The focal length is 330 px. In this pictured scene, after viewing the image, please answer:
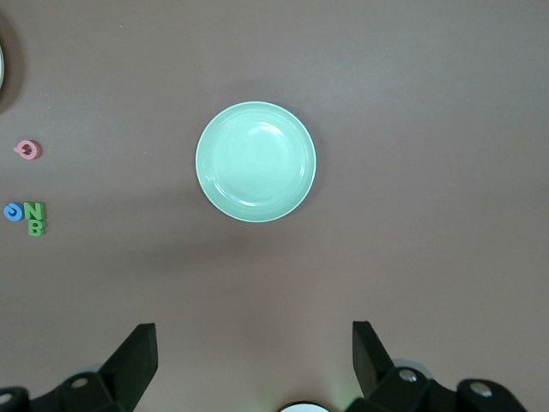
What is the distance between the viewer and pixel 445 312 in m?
0.629

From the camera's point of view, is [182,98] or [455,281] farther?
[455,281]

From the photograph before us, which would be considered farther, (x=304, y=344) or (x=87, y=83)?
(x=304, y=344)

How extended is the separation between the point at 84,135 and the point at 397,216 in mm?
563

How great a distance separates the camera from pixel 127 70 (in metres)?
0.541

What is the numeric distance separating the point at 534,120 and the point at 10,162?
901mm

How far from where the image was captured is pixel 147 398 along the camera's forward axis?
682 millimetres

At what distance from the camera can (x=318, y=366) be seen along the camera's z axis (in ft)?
2.162

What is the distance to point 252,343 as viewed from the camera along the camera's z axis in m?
0.650

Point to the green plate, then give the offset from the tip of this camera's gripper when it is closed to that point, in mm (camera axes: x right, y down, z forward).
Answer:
(256,162), offset (-24, -136, 405)

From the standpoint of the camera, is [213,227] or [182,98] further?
[213,227]

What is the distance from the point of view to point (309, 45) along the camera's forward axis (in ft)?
1.735

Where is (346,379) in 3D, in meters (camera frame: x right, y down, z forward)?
(0.141, 0.348, 0.665)

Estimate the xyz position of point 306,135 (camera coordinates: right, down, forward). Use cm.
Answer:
(4.9, -11.6, 53.6)

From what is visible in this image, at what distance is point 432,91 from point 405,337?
45.6 centimetres

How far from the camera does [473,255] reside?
603 mm

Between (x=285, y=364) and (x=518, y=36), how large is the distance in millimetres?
702

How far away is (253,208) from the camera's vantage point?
0.581 meters
